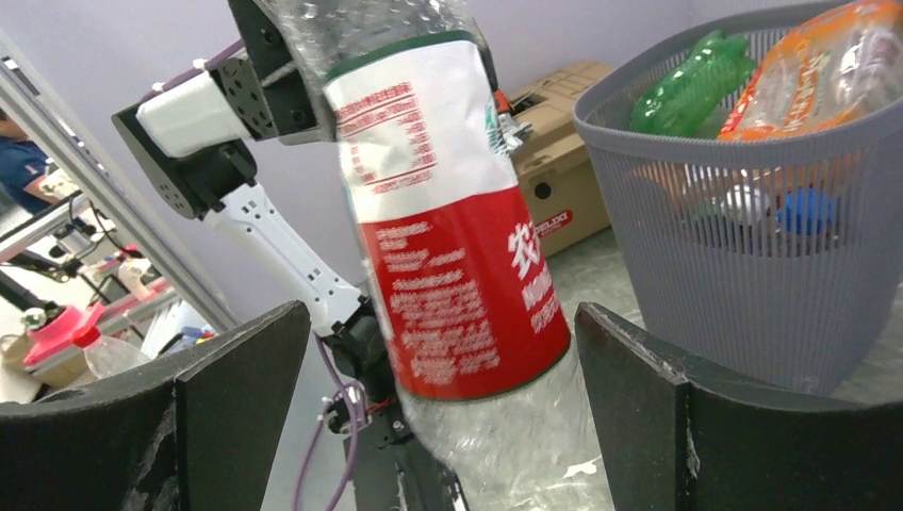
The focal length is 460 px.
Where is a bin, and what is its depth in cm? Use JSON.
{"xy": [766, 281], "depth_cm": 35.5}
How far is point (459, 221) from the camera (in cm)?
10.5
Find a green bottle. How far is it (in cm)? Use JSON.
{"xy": [678, 103], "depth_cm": 44.5}
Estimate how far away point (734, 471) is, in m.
0.06
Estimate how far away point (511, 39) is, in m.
0.79
